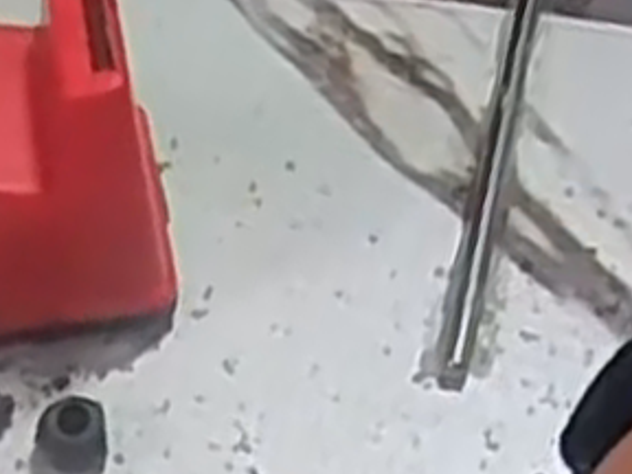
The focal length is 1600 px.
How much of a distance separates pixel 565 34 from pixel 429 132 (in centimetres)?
4.6

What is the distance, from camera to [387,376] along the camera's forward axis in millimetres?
343

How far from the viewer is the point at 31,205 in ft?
1.04

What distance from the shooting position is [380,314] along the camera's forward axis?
355mm

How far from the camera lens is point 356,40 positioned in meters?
0.41

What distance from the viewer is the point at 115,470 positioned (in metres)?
0.33

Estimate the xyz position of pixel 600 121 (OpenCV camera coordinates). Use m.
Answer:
(0.066, -0.027, 0.391)

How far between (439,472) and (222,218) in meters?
0.08

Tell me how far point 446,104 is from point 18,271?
0.392 ft

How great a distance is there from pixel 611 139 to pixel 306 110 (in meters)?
0.07

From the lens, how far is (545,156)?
1.256 feet

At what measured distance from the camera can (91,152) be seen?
0.31 meters

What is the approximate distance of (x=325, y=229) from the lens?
14.46 inches

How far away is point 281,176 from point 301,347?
49 millimetres

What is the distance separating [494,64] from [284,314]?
0.09m

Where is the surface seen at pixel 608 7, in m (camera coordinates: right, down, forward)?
(0.149, -0.118, 0.856)

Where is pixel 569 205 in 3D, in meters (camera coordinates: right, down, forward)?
(0.057, -0.007, 0.375)

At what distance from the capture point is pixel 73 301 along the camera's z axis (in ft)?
1.11
